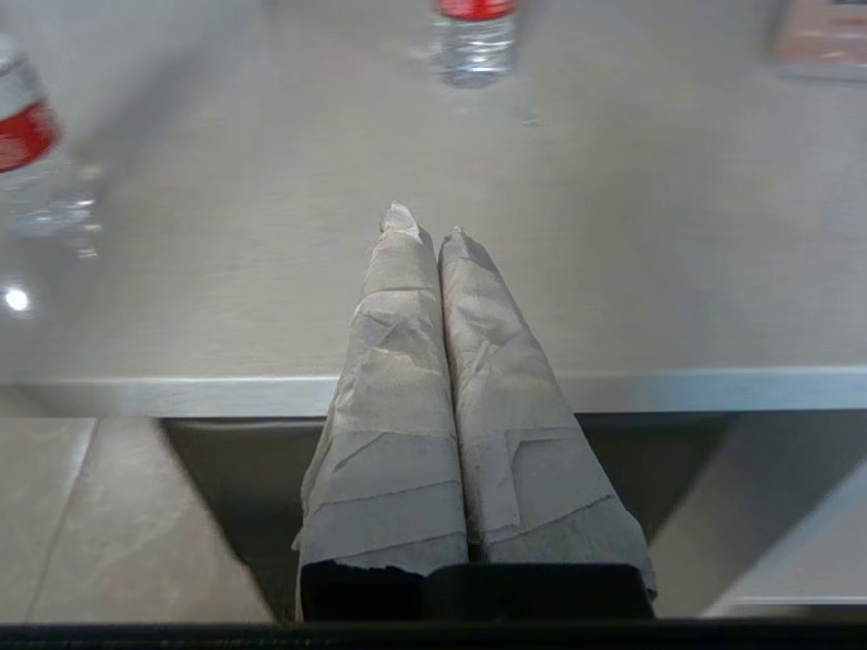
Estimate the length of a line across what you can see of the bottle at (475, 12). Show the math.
Physical size ≈ 5.6 cm
Edges: (440, 12), (515, 12)
Apparent size = 515 - 440 = 75 px
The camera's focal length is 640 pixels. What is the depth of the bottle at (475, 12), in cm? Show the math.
Depth = focal length × physical size / apparent size = 640 × 5.6 / 75 = 47.8 cm
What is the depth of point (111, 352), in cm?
36.7
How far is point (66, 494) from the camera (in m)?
1.212
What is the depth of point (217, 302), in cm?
38.9
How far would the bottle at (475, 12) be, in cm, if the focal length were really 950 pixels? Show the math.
Depth = focal length × physical size / apparent size = 950 × 5.6 / 75 = 70.9 cm
